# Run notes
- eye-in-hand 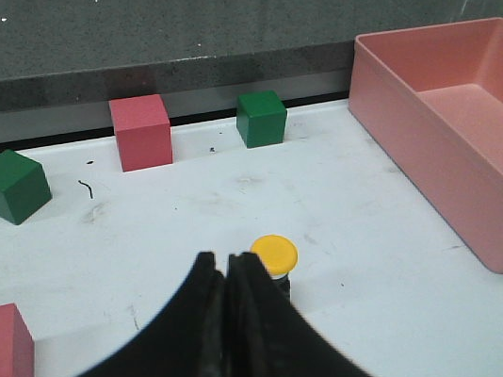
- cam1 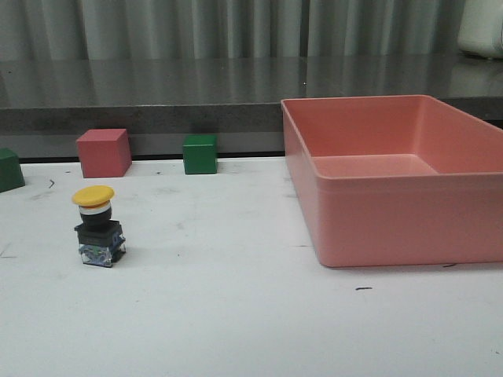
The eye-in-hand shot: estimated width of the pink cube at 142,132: 6.0 cm
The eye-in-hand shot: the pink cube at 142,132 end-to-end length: 8.5 cm
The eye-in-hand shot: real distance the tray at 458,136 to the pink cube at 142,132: 32.0 cm
